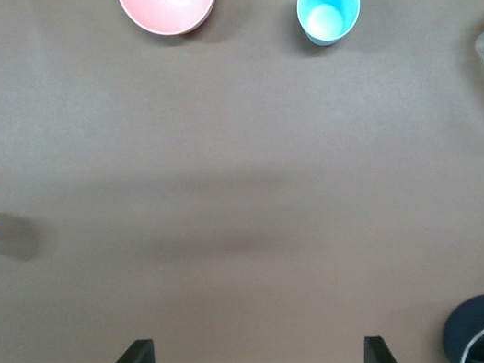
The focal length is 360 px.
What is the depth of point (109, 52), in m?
0.531
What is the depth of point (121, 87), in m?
0.542
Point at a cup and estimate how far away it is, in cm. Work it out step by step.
Location: (328, 13)
Edge pixels: (298, 17), (357, 17)
Size in pixels = 357 - 298 = 59 px
Actual size ≈ 7.9 cm
Depth = focal length × actual size / size in pixels = 360 × 7.9 / 59 = 48.2 cm
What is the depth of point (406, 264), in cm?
58.2
